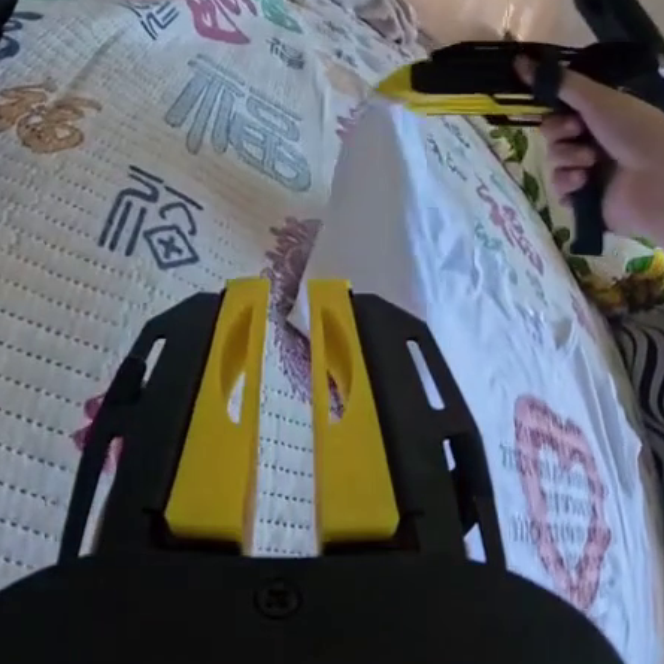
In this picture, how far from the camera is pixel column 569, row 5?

Approx. 62.3 in.

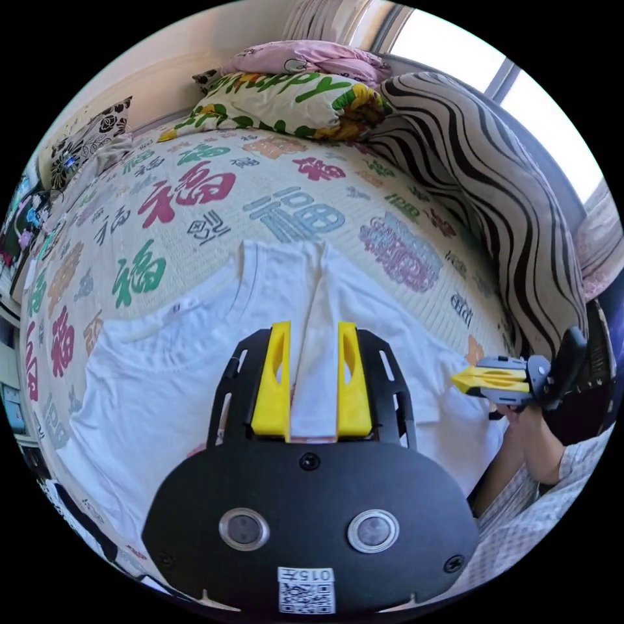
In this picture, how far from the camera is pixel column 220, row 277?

Approx. 9.0 in.

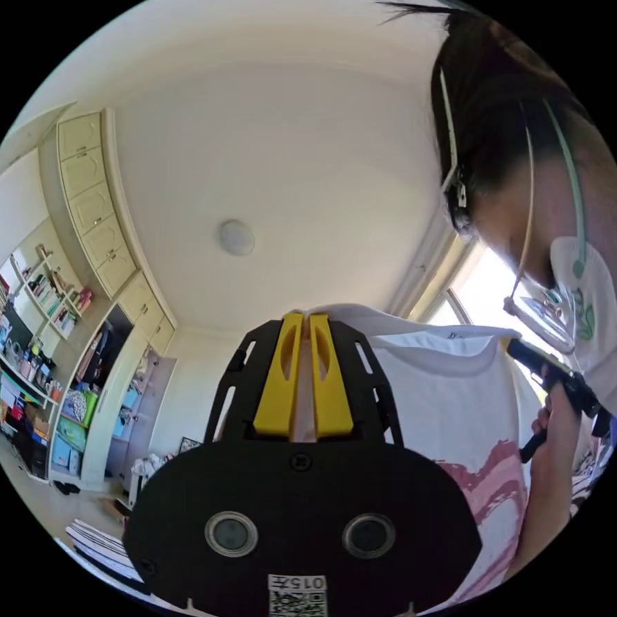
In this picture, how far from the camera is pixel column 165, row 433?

Approx. 74.0 in.

